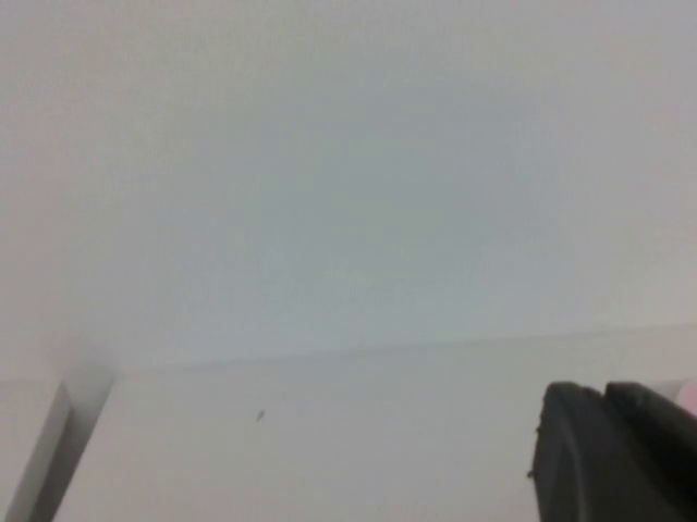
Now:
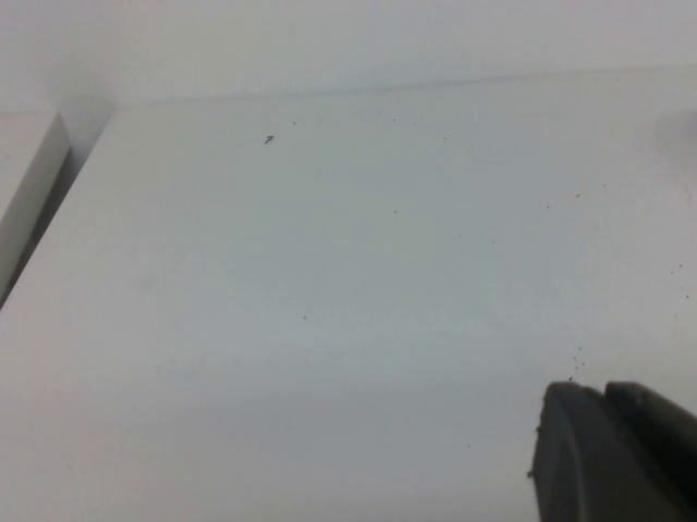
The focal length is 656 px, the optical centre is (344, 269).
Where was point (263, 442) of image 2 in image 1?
out of view
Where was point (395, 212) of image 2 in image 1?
[383, 504]
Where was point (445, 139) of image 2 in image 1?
[426, 413]
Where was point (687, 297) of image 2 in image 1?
out of view
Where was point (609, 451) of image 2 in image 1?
on the gripper
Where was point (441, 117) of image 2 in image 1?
[421, 386]
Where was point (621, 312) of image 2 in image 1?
out of view
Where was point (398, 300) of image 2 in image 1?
out of view
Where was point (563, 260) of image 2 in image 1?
out of view
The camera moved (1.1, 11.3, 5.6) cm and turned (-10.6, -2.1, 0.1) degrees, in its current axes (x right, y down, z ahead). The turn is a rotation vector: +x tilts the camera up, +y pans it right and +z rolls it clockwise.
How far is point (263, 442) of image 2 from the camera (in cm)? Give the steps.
Match in image 1: out of view, so can't triangulate
Depth by eye ≈ 29.8 cm
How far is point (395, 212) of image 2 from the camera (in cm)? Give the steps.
Match in image 1: (383, 504)
Lens distortion: small
Corrected for the turn = (383, 504) rotated by (10.6, 2.1, -0.1) degrees = (405, 375)
Disparity in y = 375 - 212 = 163 px
Pixels from centre = 375 - 269 = 106 px
Depth = (focal length * move down - pixels from centre * move ahead) / disparity = (656 * 11.3 - 106 * 5.6) / 163 = (7412.8 - 593.6) / 163 = 6819.2 / 163 = 41.8 cm
